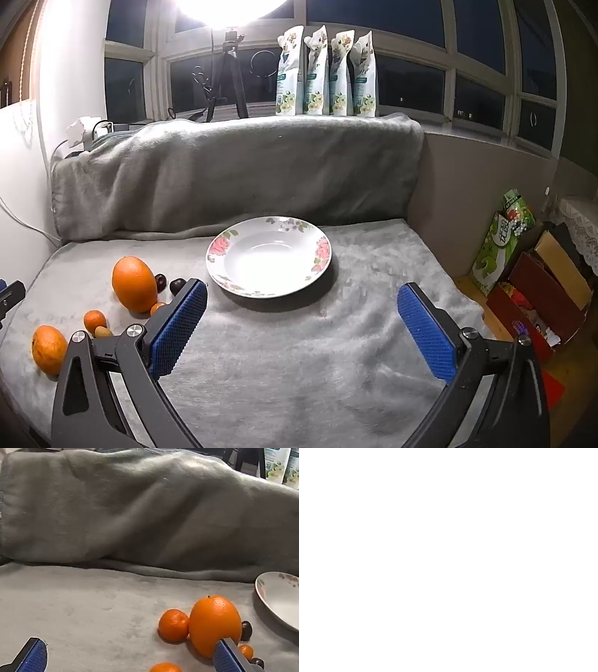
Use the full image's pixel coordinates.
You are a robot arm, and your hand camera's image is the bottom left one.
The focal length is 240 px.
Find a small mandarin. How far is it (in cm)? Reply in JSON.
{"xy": [173, 625], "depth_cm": 28.0}
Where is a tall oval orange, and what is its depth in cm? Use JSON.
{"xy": [215, 624], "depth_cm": 24.4}
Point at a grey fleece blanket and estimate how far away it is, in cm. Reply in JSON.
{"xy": [65, 620], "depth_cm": 30.1}
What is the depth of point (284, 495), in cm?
34.4
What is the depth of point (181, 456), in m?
0.35
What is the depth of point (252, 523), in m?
0.37
